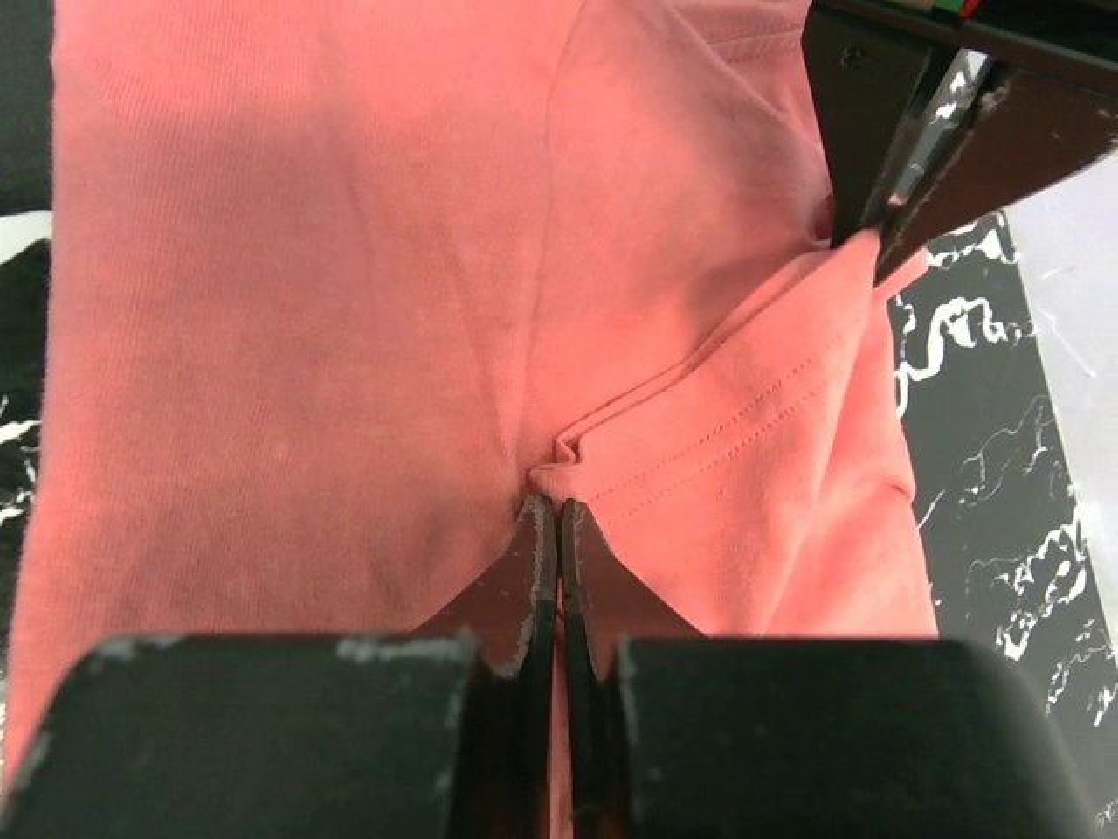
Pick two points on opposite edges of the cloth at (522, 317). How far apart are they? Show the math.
Physical size ≈ 16.5 cm
Edges: (46, 385), (871, 268)
Apparent size = √((871 - 46)² + (385 - 268)²) = 833 px
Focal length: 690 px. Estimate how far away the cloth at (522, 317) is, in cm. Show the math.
Depth = focal length · physical size / apparent size = 690 · 16.5 / 833 = 13.7 cm
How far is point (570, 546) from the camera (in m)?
0.11
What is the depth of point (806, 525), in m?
0.17
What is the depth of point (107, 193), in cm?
10.2
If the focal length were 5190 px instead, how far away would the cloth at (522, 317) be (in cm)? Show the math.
Depth = focal length · physical size / apparent size = 5190 · 16.5 / 833 = 102.8 cm
